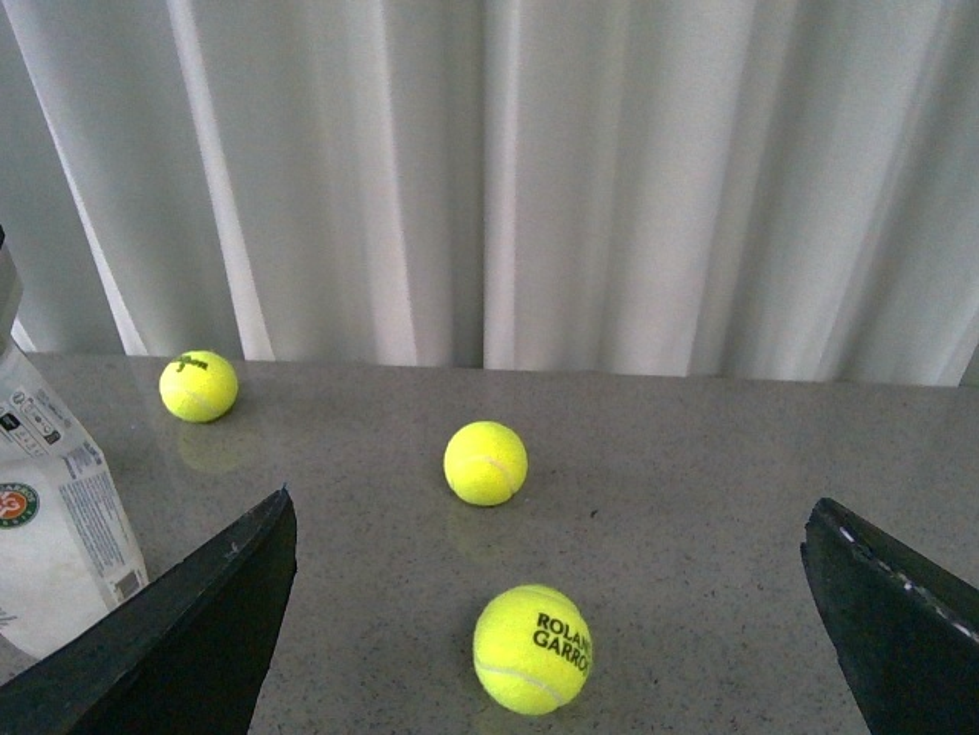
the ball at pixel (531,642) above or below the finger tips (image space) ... Below
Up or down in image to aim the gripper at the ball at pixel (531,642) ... Down
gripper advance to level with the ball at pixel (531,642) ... 5.3 inches
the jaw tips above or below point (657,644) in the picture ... Above
